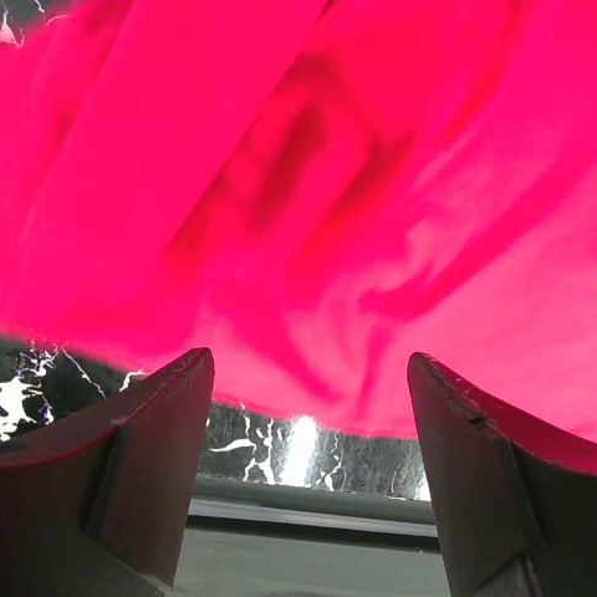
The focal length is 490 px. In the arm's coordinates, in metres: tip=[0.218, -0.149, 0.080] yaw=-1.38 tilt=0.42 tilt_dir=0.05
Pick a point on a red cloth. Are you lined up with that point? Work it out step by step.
Red cloth: at (310, 189)
Spot straight below the gripper: (303, 283)
Gap right in the picture ≈ 0.003 m
Gap up in the picture ≈ 0.040 m
Picture right, in the arm's axes = (cos(yaw), sin(yaw)) = (cos(-1.38), sin(-1.38)) = (0.190, -0.982)
Picture up, in the arm's axes = (-sin(yaw), cos(yaw)) = (0.982, 0.190)
Move = gap right * picture right + gap up * picture up = 0.003 * (0.190, -0.982) + 0.040 * (0.982, 0.190) = (0.040, 0.005) m
New position = tip + move = (0.218, -0.149) + (0.040, 0.005) = (0.258, -0.144) m
Length of the move = sqrt(0.040^2 + 0.005^2) = 0.040 m
Lined up (within 0.02 m)? 0.040 >= 0.02, so no
